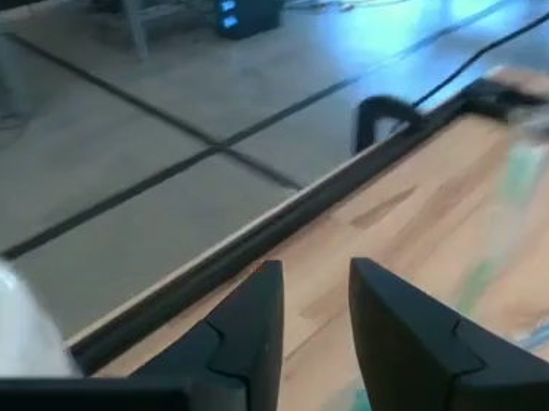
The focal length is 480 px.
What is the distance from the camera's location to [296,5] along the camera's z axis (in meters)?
4.182

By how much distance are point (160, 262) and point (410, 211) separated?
1350 mm

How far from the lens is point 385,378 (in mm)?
82

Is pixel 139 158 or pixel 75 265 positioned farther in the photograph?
pixel 139 158

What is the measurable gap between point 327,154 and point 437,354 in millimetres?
2181

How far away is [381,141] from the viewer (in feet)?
1.904

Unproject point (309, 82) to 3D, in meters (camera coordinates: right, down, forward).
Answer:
(0.215, -0.751, 2.868)

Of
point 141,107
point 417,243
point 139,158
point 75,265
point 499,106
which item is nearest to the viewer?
point 417,243

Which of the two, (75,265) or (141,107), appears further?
(141,107)

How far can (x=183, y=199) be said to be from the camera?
2.004 meters

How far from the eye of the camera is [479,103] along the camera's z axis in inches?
25.24

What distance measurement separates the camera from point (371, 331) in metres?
0.089

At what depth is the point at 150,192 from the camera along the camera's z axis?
2.062 m

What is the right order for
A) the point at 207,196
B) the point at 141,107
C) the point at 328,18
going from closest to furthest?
1. the point at 207,196
2. the point at 141,107
3. the point at 328,18

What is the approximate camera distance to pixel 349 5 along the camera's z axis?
4039 millimetres

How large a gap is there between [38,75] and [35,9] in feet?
4.159

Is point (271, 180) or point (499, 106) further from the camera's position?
point (271, 180)

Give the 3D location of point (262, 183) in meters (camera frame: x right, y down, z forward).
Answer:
(-0.050, -0.097, 2.062)

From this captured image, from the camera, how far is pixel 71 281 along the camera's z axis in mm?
1668

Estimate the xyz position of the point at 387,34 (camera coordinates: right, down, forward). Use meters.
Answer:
(0.834, -1.268, 3.451)

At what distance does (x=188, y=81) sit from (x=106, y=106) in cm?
54.0

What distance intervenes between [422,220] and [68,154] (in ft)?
7.429

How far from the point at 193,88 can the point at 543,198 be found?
2.641 metres
